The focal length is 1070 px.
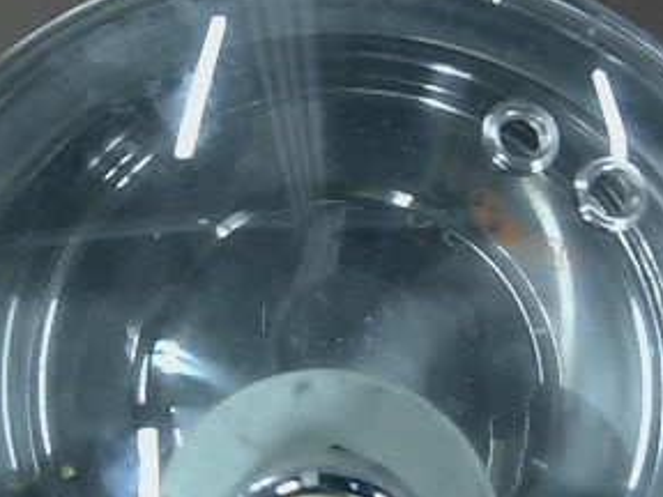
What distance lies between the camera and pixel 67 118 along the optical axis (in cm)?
25.0

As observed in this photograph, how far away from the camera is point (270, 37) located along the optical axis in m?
0.25

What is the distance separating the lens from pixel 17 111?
0.802 ft

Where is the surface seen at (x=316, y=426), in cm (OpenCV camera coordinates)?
(-0.3, 3.4, 20.2)

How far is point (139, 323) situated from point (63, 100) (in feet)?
0.26

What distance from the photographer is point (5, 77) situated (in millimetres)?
239

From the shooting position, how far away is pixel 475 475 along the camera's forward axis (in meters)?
0.21

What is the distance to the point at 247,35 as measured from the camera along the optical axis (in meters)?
0.25

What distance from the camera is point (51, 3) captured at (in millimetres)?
371

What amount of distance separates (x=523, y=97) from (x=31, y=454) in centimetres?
15.9

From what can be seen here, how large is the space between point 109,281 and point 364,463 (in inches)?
4.88

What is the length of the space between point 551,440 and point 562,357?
0.03 meters

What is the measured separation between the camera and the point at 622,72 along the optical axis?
0.777 ft

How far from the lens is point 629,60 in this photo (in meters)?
0.23

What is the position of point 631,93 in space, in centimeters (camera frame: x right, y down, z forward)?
(6.7, -3.5, 23.9)

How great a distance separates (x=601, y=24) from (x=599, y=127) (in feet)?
0.09

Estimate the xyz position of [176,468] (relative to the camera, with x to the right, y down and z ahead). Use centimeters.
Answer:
(-3.0, 4.3, 20.7)
